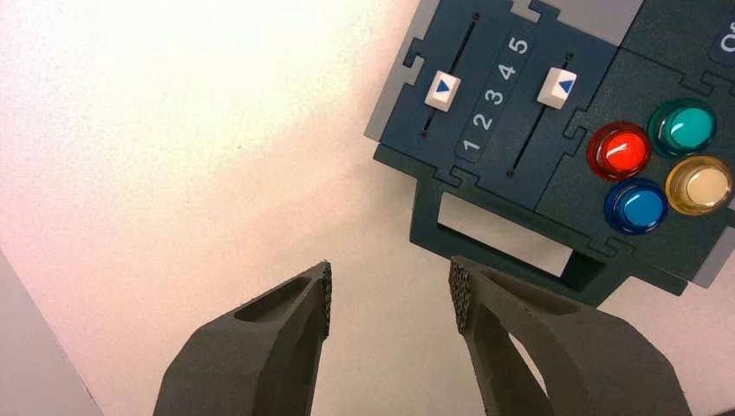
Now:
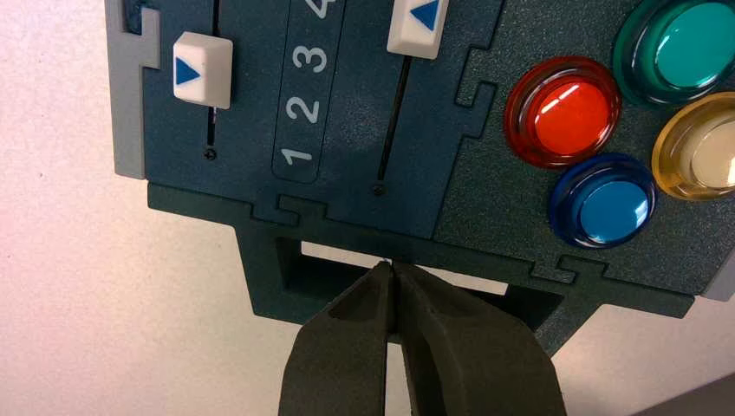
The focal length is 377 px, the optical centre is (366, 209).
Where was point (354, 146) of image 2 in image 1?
[504, 147]
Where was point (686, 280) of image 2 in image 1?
[683, 267]
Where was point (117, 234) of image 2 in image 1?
[272, 198]
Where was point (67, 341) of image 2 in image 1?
[193, 277]
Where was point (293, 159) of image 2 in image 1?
[468, 147]
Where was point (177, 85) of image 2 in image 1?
[435, 92]
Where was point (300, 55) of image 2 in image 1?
[489, 94]
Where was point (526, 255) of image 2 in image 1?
[587, 232]
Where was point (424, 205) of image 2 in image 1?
[534, 189]
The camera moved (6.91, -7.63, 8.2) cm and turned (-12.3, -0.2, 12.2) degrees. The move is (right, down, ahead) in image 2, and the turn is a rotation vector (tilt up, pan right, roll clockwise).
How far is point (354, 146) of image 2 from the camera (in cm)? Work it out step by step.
In image 1: (504, 147)
Lens distortion: small
With the camera's turn undone = (504, 147) rotated by (12.3, 0.2, -12.2) degrees = (489, 29)
Disparity in x = 489 - 354 = 135 px
Pixels from centre = 489 - 366 = 123 px
Depth = (focal length · move right - pixels from centre · move ahead) / disparity = (377 · 6.91 - 123 · 8.2) / 135 = (2605.07 - 1008.6) / 135 = 1596.47 / 135 = 11.8 cm
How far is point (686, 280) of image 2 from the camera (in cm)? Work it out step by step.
In image 1: (683, 267)
Lens distortion: small
With the camera's turn undone = (683, 267) rotated by (12.3, 0.2, -12.2) degrees = (685, 117)
Disparity in y = 117 - 280 = -163 px
Pixels from centre = 117 - 209 = -92 px
Depth = (focal length · move down - pixels from centre · move ahead) / disparity = (377 · (-7.63) - (-92) · 8.2) / (-163) = (-2876.51 - (-754.4)) / (-163) = -2122.11 / (-163) = 13.0 cm
